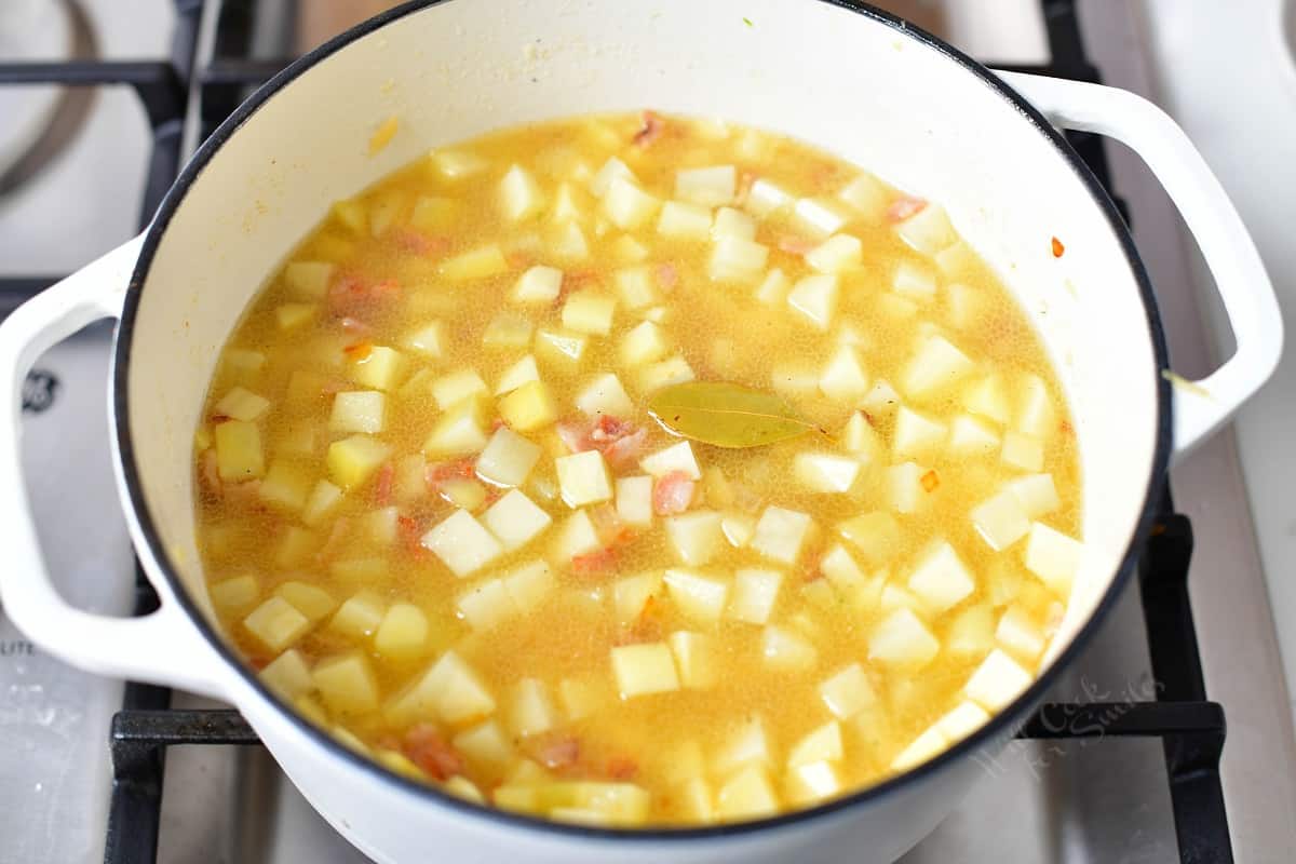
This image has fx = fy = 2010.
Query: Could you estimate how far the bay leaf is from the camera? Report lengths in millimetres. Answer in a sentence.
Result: The bay leaf sits about 550 mm away.
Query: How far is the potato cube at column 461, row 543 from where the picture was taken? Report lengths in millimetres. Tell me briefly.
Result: Maybe 528 mm.
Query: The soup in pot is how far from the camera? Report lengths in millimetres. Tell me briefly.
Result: Somewhere near 542 mm.
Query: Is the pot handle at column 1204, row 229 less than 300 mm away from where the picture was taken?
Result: no
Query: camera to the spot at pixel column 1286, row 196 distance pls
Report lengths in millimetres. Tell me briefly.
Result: Maybe 625 mm.
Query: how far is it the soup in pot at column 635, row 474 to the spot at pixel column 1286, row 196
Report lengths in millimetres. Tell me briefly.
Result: approx 234 mm
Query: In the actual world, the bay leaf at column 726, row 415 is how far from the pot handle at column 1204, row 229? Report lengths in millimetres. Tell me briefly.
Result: About 135 mm, straight-line.
